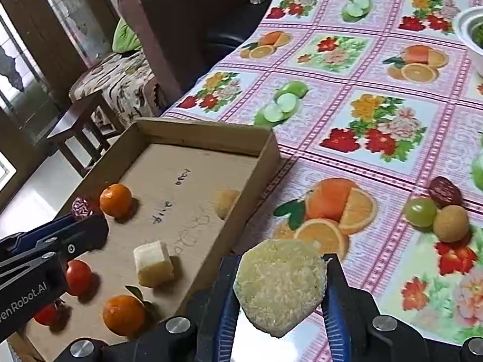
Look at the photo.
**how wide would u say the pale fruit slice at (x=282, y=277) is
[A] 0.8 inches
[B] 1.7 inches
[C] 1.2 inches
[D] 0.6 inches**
[C] 1.2 inches

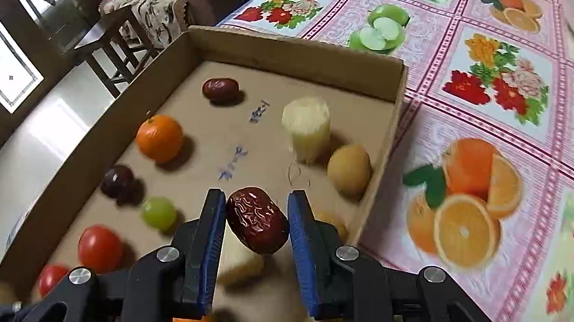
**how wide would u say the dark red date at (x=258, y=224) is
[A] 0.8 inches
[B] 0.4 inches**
[A] 0.8 inches

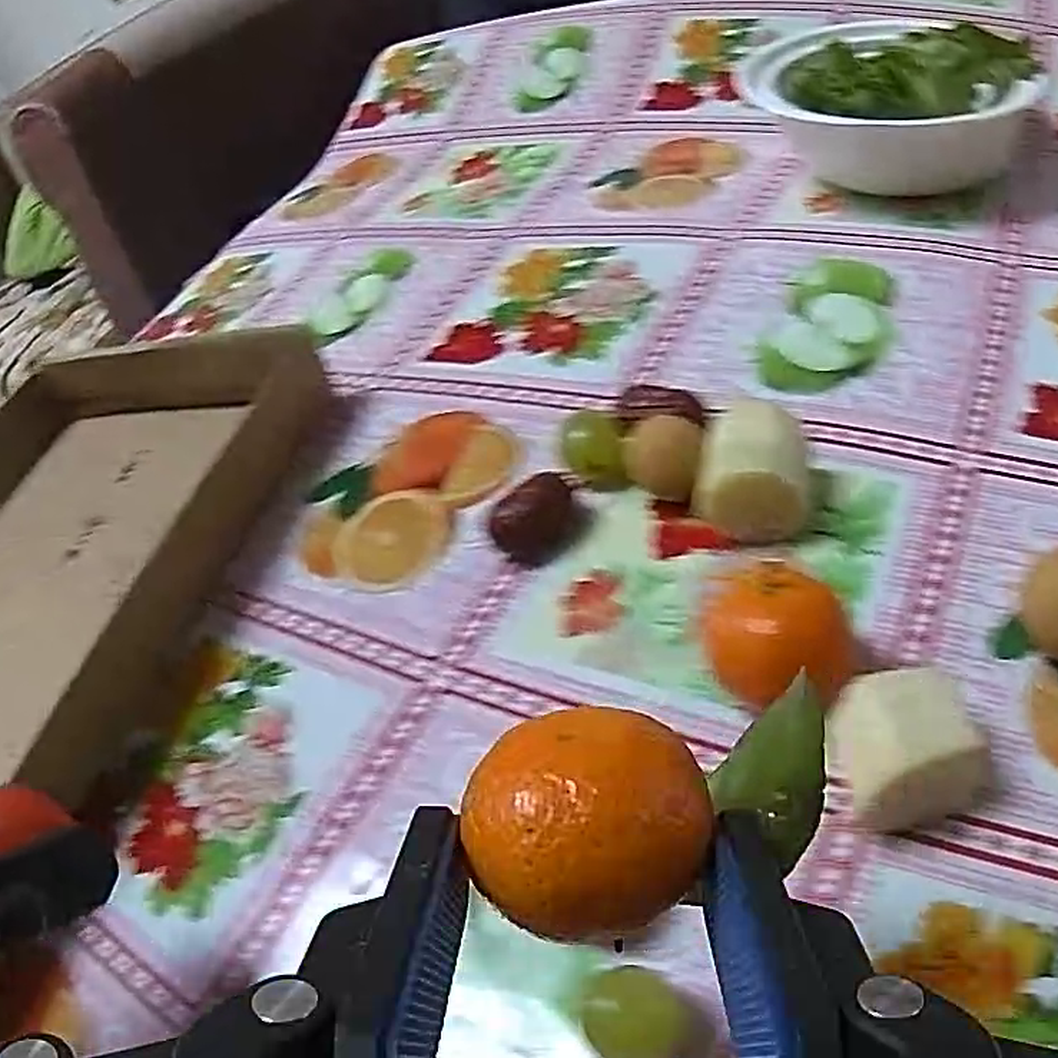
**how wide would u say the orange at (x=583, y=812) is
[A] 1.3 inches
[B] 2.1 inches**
[A] 1.3 inches

